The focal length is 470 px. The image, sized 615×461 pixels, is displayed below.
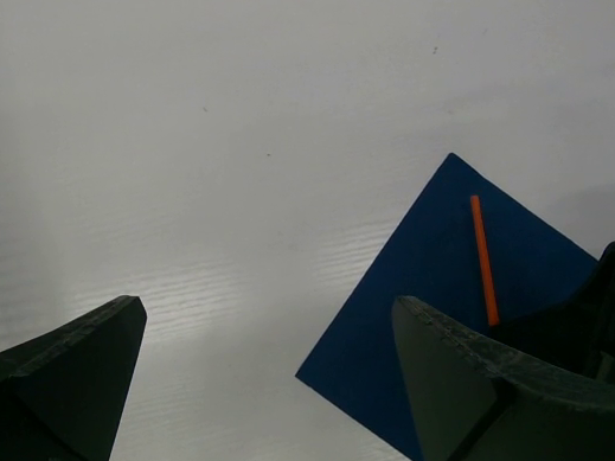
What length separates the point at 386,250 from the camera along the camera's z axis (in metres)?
0.336

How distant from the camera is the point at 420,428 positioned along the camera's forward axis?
0.416ft

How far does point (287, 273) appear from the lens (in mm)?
324

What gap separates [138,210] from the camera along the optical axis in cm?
31.7

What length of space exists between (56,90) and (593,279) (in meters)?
0.354

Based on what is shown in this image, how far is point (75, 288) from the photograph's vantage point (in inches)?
11.92

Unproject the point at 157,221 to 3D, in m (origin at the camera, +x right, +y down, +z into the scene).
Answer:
(-0.104, -0.006, 0.317)

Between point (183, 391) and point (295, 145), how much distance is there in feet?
0.620

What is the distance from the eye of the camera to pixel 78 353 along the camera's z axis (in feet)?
0.334

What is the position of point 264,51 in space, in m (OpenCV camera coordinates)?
(-0.032, -0.132, 0.347)

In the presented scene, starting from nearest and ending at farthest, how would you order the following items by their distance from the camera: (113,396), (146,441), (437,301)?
(113,396), (146,441), (437,301)

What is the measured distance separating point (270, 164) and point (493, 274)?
181 millimetres

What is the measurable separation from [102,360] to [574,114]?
1.263 feet

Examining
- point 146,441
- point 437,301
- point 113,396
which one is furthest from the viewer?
point 437,301

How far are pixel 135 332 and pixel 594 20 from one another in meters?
0.423

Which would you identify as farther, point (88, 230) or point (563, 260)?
point (563, 260)

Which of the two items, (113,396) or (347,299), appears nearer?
(113,396)

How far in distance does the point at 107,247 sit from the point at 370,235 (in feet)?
0.603

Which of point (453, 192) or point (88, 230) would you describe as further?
point (453, 192)

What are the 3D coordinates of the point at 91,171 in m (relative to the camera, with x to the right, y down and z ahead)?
(-0.150, -0.041, 0.317)

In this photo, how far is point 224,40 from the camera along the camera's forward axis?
1.129ft

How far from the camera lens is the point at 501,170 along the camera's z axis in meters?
0.357

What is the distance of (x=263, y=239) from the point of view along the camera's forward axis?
0.325 meters
